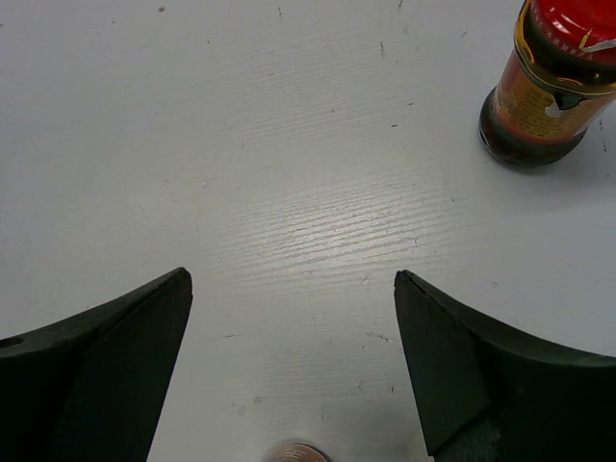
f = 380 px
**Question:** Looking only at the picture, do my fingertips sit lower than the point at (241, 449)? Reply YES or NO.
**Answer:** NO.

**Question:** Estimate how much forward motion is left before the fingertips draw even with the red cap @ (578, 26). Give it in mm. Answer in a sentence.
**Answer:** Measured along the approach axis, the fingertips are short of the red cap @ (578, 26) by 74 millimetres.

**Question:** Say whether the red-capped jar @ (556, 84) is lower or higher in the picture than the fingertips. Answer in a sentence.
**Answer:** The red-capped jar @ (556, 84) is higher in the picture.

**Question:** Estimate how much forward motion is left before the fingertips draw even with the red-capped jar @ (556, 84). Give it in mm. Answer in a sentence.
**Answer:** Measured along the approach axis, the fingertips are short of the red-capped jar @ (556, 84) by 81 millimetres.

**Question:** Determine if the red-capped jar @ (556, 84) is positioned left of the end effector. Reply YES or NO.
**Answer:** NO.

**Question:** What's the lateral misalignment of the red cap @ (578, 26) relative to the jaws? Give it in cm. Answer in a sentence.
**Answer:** The left/right gap between the gripper fingers and the red cap @ (578, 26) measures 11.1 centimetres right.

